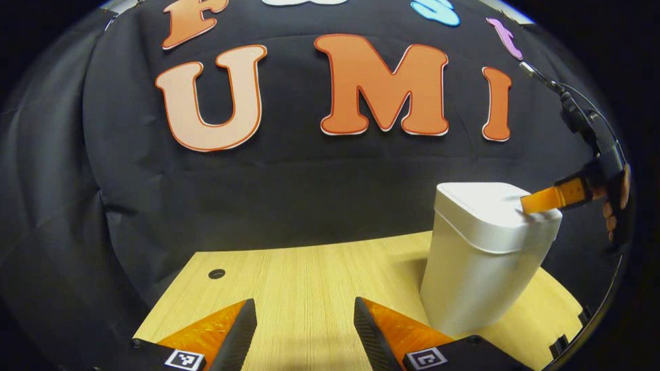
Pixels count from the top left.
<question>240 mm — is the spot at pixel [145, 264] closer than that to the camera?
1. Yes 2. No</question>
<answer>2</answer>
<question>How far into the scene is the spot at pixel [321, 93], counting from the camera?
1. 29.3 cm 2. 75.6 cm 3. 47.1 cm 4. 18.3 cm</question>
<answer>3</answer>
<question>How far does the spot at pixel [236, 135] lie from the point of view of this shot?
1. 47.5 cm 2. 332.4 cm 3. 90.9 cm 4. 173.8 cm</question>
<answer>1</answer>
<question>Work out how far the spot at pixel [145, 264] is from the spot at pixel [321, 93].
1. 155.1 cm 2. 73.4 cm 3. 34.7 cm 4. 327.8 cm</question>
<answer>2</answer>
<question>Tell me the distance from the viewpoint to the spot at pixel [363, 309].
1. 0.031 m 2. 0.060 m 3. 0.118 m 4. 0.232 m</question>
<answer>3</answer>
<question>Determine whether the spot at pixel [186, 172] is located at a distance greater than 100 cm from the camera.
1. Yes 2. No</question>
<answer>2</answer>
